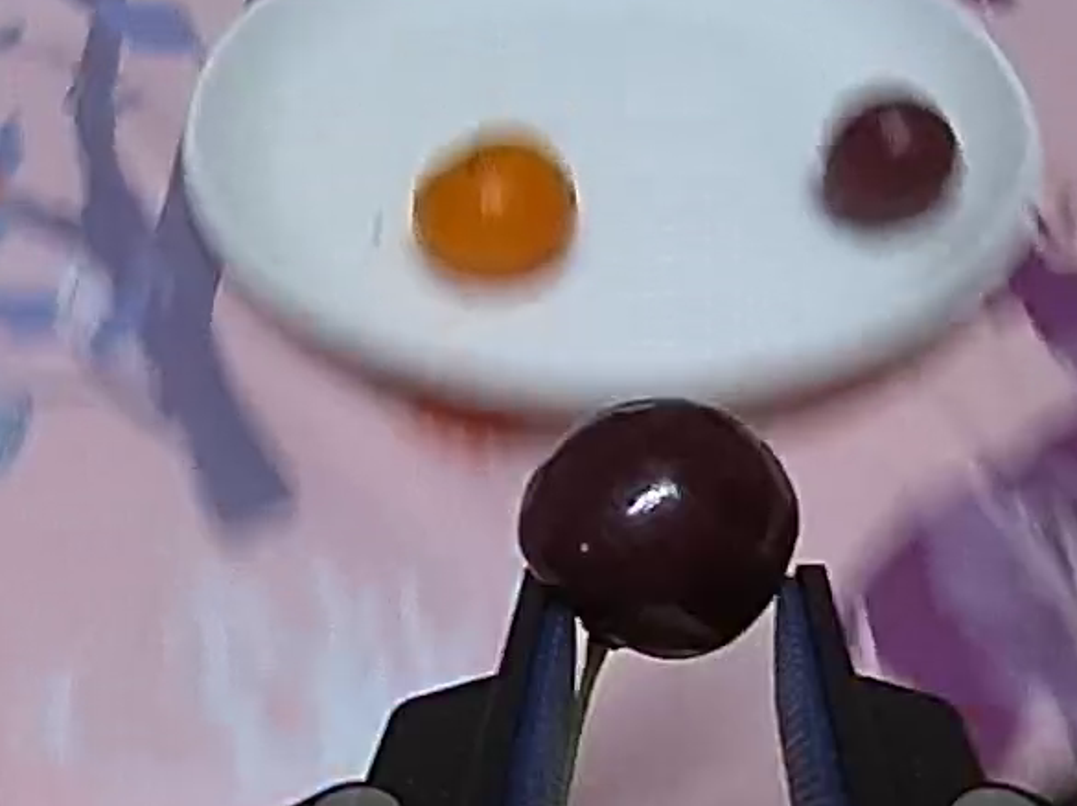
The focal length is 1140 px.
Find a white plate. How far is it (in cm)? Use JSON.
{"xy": [680, 41], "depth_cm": 39.5}
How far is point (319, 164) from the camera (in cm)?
33.0
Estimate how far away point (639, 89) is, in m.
0.373
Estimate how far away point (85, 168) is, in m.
0.331
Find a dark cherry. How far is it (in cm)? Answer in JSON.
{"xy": [660, 514], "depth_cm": 10.7}
